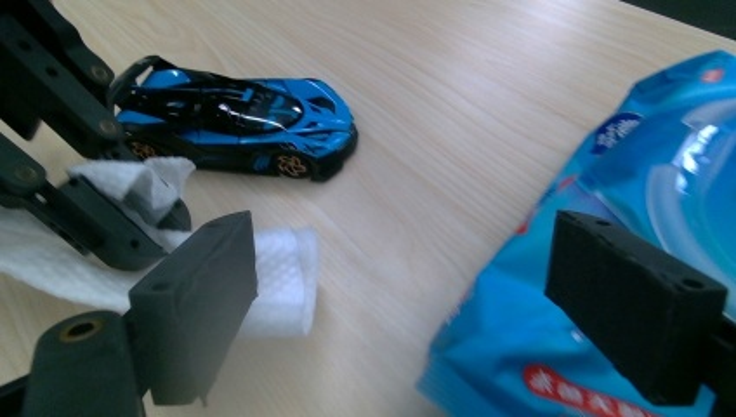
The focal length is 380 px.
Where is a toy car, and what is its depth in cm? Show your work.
Location: (269, 125)
Opposite edges: (225, 169), (238, 80)
Size in pixels = sqrt((238 - 225)**2 + (169 - 80)**2) = 90 px
Physical size ~ 5.5 cm
Distance from the camera = focal length * physical size / size in pixels = 380 * 5.5 / 90 = 23.2 cm
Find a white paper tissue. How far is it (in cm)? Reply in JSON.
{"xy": [39, 259], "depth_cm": 12.7}
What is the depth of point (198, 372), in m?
0.064
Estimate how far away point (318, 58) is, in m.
0.303
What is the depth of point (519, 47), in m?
0.311
